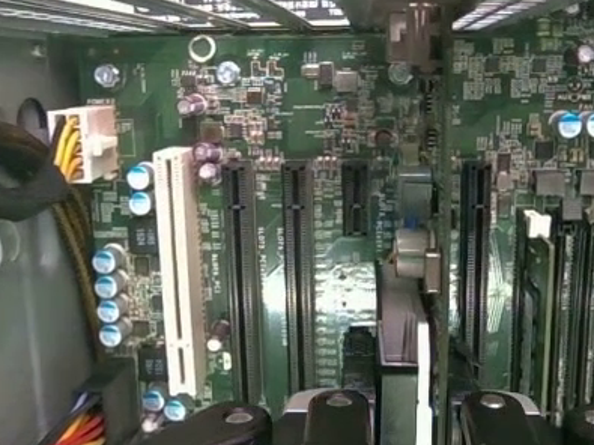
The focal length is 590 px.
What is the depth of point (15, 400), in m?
0.178
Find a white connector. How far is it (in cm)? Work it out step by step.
Position in the image: (178, 224)
Endpoints: (172, 147), (189, 395)
Apparent size = sqrt((189 - 172)**2 + (395 - 147)**2) = 249 px
True size ~ 8.6 cm
Distance = focal length * true size / apparent size = 590 * 8.6 / 249 = 20.4 cm
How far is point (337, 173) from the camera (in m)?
0.206
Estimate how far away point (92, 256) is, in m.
0.211
